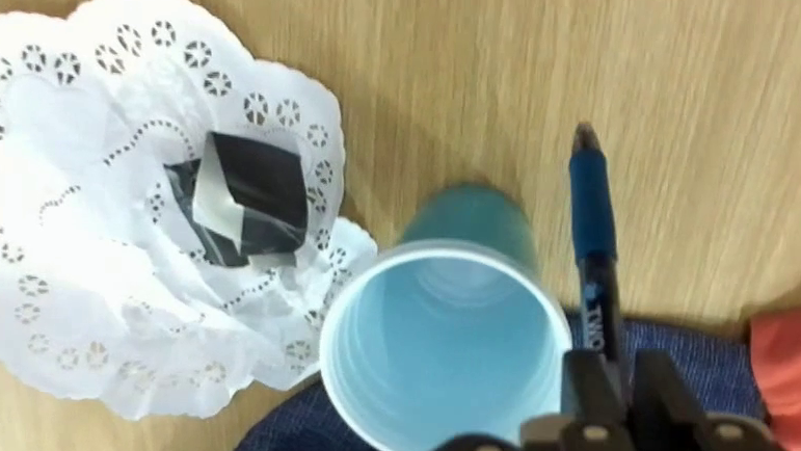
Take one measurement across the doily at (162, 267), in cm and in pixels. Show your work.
Real span ≈ 20.5 cm
Edge pixels: (90, 0), (203, 418)
Apparent span = √((203 - 90)² + (418 - 0)²) = 433 px
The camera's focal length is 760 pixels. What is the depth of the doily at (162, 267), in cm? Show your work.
Depth = focal length × real span / apparent span = 760 × 20.5 / 433 = 36.0 cm
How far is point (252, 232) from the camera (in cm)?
34.7
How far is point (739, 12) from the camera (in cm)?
33.6
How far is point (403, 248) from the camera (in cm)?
26.2
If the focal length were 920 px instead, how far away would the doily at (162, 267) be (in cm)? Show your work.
Depth = focal length × real span / apparent span = 920 × 20.5 / 433 = 43.6 cm
